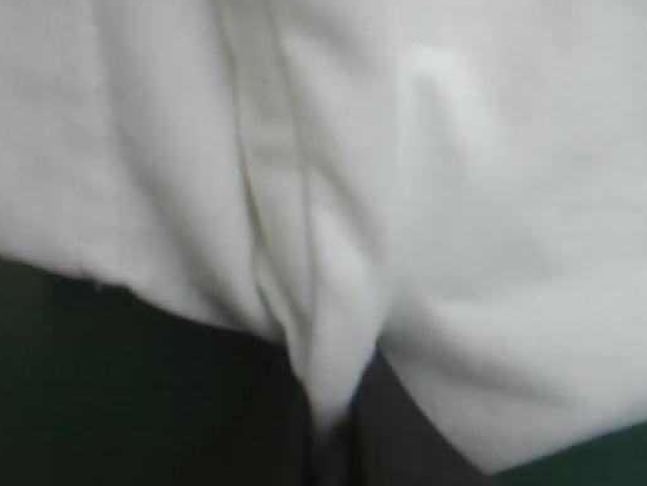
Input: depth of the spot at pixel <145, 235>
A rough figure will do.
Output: 11 centimetres
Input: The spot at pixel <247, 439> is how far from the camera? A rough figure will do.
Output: 8 centimetres
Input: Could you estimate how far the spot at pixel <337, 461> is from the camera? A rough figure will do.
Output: 10 centimetres
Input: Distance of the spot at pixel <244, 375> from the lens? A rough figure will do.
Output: 12 centimetres
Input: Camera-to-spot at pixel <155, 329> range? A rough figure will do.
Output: 11 centimetres
